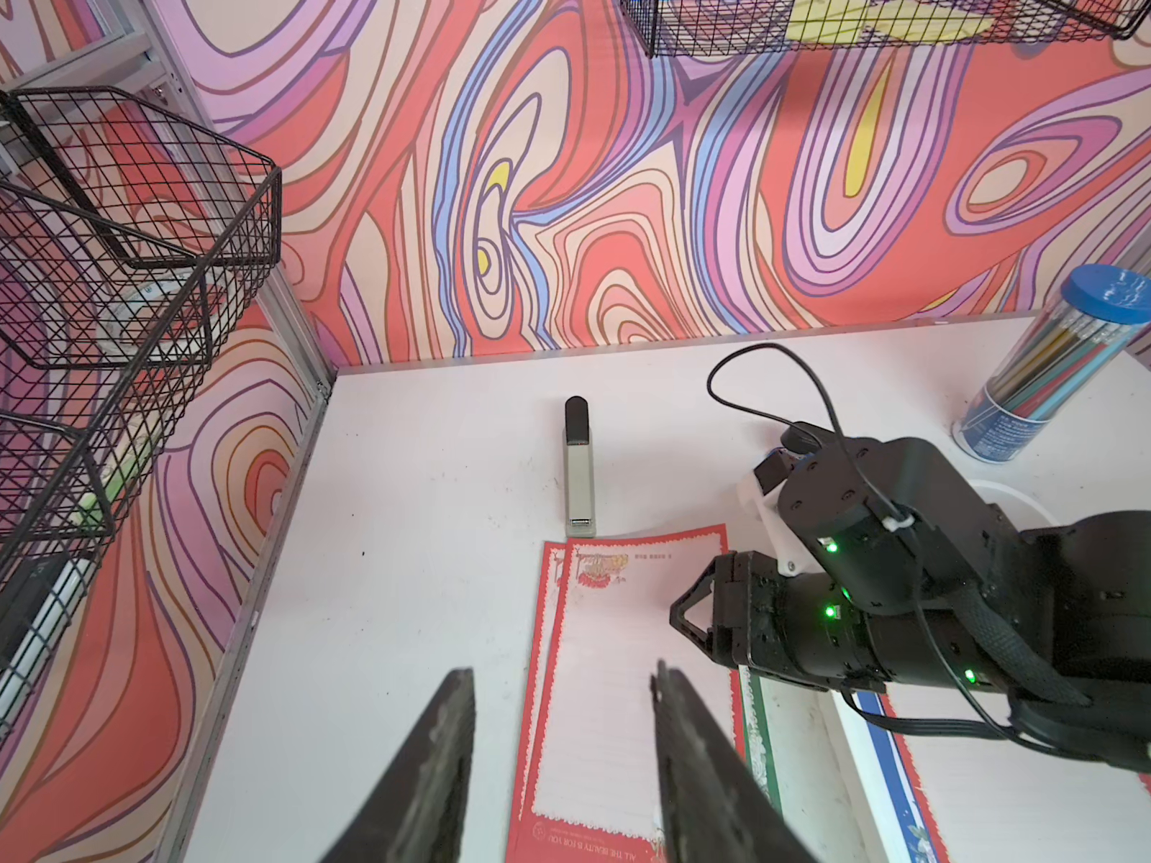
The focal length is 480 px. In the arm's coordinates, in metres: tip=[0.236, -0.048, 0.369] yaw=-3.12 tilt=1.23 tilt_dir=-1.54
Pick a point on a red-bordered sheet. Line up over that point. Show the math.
Red-bordered sheet: pixel (588, 813)
Going straight down, the gripper lands at: (568, 856)
Offset right in the picture ≈ 0.016 m
Offset up in the picture ≈ 0.024 m
Picture right, in the arm's axes = (cos(yaw), sin(yaw)) = (cos(-3.12), sin(-3.12)) = (-1.000, -0.022)
Picture up, in the arm's axes = (-sin(yaw), cos(yaw)) = (0.022, -1.000)
Move = offset right * picture right + offset up * picture up = 0.016 * (-1.000, -0.022) + 0.024 * (0.022, -1.000) = (-0.015, -0.024) m
New position = tip + move = (0.236, -0.048) + (-0.015, -0.024) = (0.221, -0.072) m
Distance to move = sqrt((-0.015)^2 + (-0.024)^2) = 0.028 m
Already lined up (within 0.02 m)? 0.028 >= 0.02, so no
